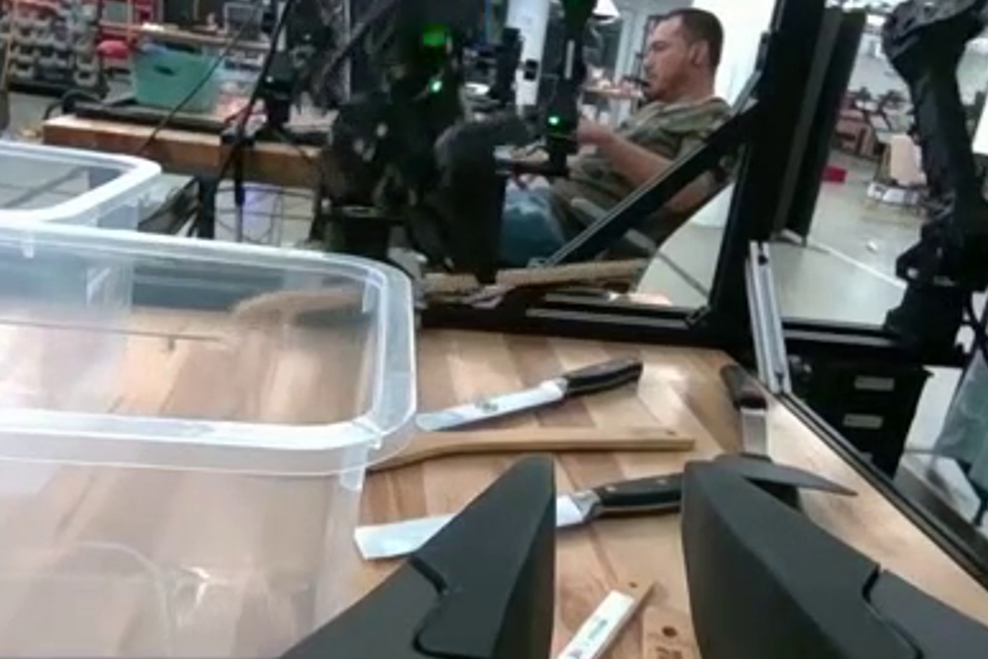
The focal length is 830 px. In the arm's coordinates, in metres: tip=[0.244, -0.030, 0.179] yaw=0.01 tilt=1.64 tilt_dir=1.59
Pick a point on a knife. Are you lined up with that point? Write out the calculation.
Knife: pixel (644, 496)
Spot straight below the gripper: below the image
Gap right in the image ≈ 0.069 m
Gap up in the image ≈ 0.376 m
Image right, in the arm's axes = (cos(yaw), sin(yaw)) = (cos(0.01), sin(0.01)) = (1.000, 0.010)
Image up, in the arm's axes = (-sin(yaw), cos(yaw)) = (-0.010, 1.000)
Move = gap right × image right + gap up × image up = 0.069 × (1.000, 0.010) + 0.376 × (-0.010, 1.000) = (0.065, 0.377) m
Target = tip + move = (0.244, -0.030) + (0.065, 0.377) = (0.309, 0.347) m
Length of the move = √(0.065² + 0.377²) = 0.383 m
Lined up (within 0.02 m)? 0.383 ≥ 0.02, so no
